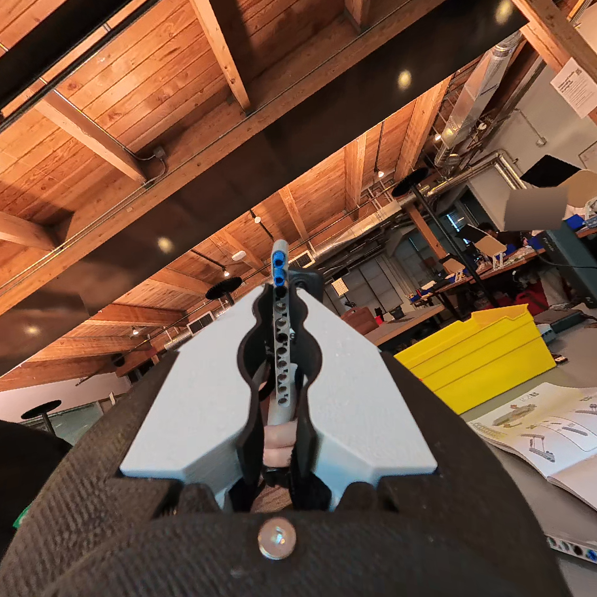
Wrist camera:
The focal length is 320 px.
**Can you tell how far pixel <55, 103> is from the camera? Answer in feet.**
7.3 ft

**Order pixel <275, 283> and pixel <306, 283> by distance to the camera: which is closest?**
pixel <275, 283>

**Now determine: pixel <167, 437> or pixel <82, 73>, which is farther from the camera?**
pixel <82, 73>

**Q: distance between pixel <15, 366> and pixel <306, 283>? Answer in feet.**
15.2 ft

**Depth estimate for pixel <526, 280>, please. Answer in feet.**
11.4 ft

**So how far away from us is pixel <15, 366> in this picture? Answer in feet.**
11.3 ft

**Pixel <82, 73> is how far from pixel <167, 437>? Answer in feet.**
10.5 ft

